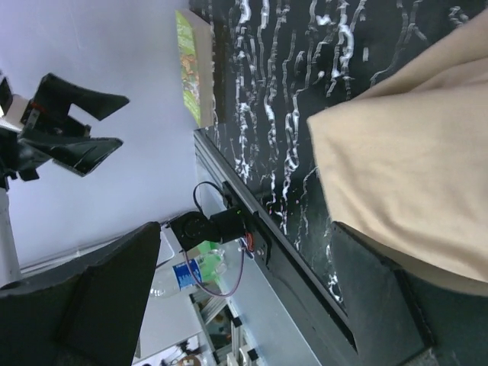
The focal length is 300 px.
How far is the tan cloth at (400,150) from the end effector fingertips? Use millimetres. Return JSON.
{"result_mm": 120}
